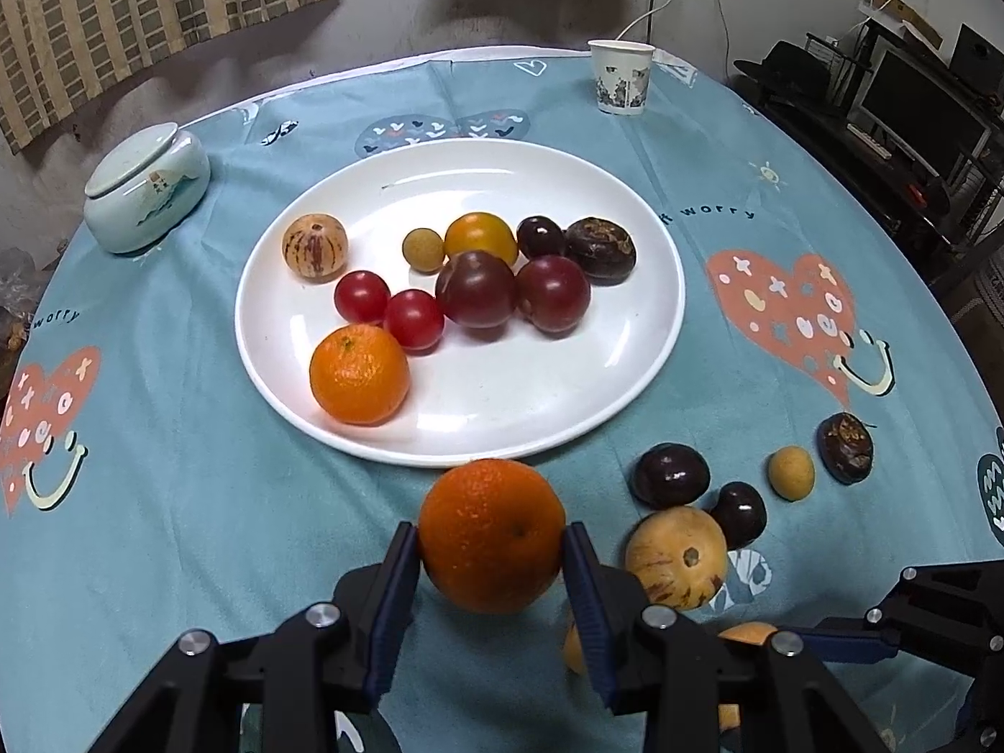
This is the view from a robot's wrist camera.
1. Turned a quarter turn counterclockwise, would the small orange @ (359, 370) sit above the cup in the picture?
No.
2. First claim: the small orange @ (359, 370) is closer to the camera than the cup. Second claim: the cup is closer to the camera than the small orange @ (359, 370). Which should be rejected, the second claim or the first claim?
The second claim.
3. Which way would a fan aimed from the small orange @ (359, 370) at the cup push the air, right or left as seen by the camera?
Right.
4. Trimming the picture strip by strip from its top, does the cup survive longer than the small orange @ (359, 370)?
No.
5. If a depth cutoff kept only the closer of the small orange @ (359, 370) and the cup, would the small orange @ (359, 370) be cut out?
No.
